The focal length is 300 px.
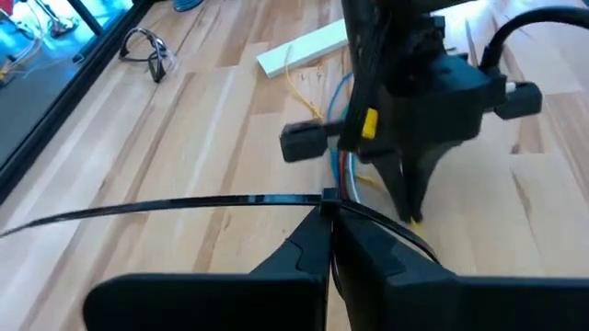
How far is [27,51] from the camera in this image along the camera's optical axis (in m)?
2.374

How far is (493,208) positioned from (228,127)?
10.89 inches

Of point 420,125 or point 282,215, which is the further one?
point 282,215

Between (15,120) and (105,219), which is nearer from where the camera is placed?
(105,219)

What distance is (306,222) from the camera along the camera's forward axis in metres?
0.087

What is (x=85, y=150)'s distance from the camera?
38.9 centimetres

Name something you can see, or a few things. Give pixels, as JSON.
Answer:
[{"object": "thin black zip tie", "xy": [185, 204]}]

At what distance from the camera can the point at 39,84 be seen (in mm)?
2010

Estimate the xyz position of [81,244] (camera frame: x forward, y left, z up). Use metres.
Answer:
(0.301, 0.220, -0.077)

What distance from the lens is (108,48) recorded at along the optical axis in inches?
20.64

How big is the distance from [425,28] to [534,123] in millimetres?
175

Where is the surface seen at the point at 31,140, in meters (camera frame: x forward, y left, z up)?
(0.404, 0.364, 0.039)

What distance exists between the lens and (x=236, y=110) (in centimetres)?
36.6

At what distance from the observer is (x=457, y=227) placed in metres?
0.230

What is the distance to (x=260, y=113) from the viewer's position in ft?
1.164

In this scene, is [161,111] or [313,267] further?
[161,111]

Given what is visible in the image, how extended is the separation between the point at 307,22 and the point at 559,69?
1.034ft

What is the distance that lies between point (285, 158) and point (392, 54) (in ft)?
0.327
